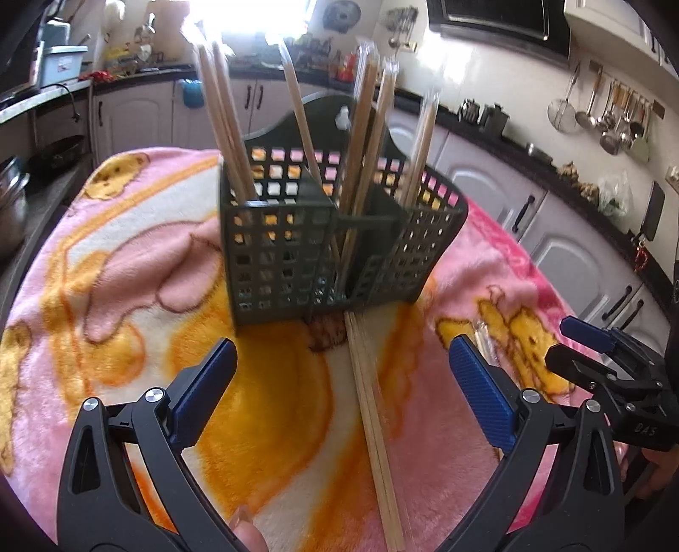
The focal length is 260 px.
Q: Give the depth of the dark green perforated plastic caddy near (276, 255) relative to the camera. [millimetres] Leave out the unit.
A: 151
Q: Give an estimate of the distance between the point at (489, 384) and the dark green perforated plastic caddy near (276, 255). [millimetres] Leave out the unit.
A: 127
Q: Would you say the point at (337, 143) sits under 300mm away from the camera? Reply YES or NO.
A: YES.
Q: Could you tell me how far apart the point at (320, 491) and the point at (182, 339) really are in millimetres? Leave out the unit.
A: 141
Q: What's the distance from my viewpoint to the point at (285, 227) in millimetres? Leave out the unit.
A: 139
